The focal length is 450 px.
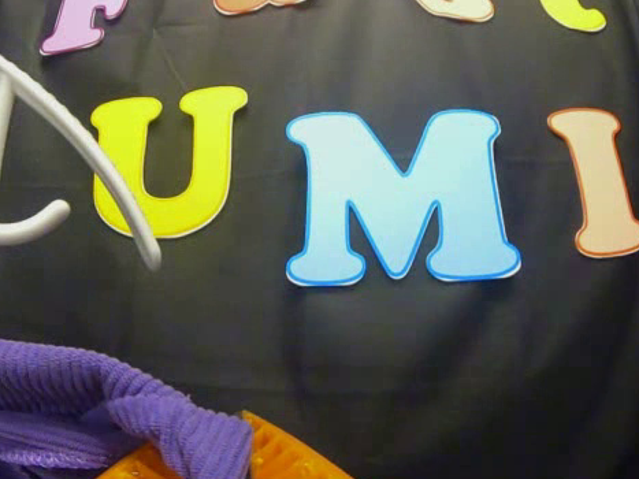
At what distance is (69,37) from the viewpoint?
0.754 m

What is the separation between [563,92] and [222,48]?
64.5 cm

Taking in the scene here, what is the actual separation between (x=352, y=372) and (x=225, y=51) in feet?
2.171

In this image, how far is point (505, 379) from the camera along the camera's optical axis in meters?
0.598

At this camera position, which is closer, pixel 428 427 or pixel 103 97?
pixel 428 427

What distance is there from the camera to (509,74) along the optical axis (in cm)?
69.1

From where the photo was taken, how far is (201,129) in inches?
27.66

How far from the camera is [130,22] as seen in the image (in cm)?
76.0

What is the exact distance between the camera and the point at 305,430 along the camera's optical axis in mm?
598

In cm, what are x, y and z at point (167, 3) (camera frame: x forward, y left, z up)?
(76.5, 29.7, 57.0)

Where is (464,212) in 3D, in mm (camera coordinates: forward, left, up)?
(644, -223, 42)

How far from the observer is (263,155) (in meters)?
0.685

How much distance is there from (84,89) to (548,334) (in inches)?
38.19

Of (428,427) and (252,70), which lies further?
(252,70)

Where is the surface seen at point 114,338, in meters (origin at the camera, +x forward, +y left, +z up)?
(0.637, 0.322, -0.188)

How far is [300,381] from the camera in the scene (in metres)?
0.611

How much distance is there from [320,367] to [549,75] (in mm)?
693

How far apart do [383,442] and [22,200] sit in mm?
798

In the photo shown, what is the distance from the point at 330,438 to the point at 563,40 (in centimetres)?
91.0

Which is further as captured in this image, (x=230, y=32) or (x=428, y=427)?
(x=230, y=32)

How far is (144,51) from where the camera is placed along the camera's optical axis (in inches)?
29.24
